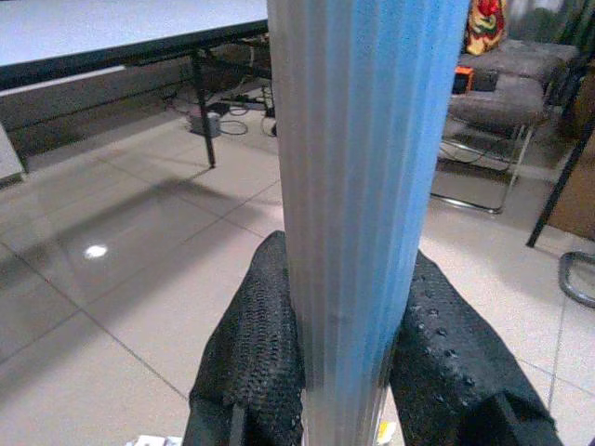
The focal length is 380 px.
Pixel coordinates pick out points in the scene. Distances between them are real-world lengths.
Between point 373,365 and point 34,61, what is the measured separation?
2.014 feet

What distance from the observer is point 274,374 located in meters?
0.057

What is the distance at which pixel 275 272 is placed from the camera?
0.074 m

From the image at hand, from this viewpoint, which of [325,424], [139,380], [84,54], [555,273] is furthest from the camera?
[555,273]

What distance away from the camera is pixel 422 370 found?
0.062m

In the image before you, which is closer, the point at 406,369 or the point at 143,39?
the point at 406,369

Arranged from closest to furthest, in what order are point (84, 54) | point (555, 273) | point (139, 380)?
point (84, 54), point (139, 380), point (555, 273)

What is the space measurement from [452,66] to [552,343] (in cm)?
115.0

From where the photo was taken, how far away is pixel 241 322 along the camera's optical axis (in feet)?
0.211

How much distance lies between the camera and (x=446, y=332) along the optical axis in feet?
0.200

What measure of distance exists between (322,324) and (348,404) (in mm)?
26

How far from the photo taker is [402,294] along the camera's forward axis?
2.52 inches

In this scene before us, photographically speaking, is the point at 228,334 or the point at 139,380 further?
the point at 139,380

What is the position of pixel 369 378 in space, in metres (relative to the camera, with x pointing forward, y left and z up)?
(0.074, -0.014, -0.031)

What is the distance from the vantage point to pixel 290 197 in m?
0.057

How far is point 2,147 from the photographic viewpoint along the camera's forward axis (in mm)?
1415

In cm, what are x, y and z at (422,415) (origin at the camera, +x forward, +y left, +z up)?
(6.2, -2.0, -3.2)

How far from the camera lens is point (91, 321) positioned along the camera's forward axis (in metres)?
0.989

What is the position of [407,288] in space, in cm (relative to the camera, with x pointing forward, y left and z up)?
(6.6, -1.9, -1.1)

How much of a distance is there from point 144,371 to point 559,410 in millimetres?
946

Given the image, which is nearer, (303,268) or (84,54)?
(303,268)

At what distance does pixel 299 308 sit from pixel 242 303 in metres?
0.011

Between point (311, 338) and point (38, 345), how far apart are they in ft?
3.679
